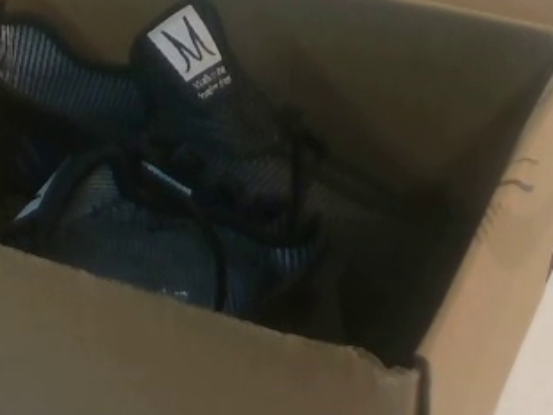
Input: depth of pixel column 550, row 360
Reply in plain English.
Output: That's 46.0 centimetres.
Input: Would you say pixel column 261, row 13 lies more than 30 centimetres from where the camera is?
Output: Yes
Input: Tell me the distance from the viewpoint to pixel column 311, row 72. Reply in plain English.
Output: That's 48.7 centimetres.
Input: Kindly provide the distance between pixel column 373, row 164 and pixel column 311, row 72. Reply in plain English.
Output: Looks like 5.3 centimetres.
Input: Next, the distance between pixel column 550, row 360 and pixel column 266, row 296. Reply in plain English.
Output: They're about 13.0 centimetres apart.
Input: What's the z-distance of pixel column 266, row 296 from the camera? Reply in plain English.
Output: About 41.9 centimetres.
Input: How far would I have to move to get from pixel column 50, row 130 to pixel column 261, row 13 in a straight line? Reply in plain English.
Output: It comes to 10.8 centimetres.
